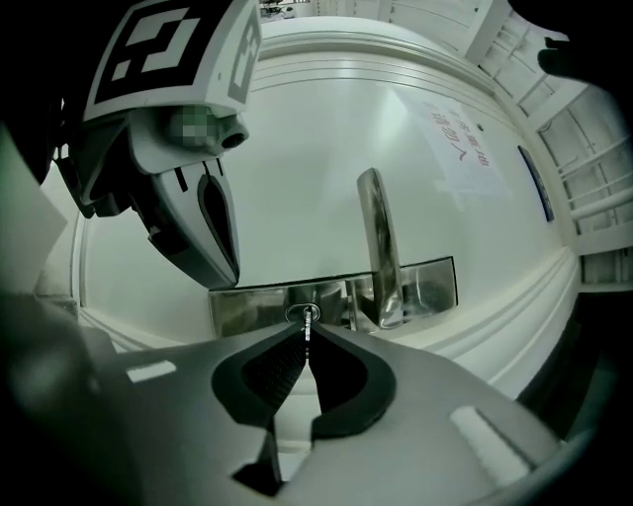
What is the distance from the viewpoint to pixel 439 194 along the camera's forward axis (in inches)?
6.91

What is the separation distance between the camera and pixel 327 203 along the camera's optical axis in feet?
0.606

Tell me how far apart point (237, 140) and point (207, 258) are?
0.298ft

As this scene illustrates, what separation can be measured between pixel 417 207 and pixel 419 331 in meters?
0.160

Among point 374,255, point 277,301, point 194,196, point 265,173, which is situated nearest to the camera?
point 194,196

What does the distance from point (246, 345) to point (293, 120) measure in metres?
0.300

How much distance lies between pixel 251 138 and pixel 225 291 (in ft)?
0.787

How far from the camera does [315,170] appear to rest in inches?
7.55

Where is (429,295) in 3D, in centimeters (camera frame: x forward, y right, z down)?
(15.4, 14.1, 5.5)

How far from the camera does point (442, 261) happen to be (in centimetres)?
16.0

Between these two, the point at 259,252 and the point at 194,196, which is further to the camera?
the point at 259,252

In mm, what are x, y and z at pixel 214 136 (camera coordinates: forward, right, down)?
(72, -66, -74)

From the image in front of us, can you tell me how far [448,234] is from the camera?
167mm

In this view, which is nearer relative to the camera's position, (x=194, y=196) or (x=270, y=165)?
(x=194, y=196)

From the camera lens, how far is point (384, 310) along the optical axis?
0.105 meters

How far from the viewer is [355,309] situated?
0.492 ft

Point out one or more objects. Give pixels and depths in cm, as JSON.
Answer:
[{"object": "lock plate", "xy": [425, 282], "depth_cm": 15.7}, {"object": "keyhole", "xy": [302, 312], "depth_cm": 15.4}, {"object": "handle", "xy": [380, 247], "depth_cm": 10.9}]

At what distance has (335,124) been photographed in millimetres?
199
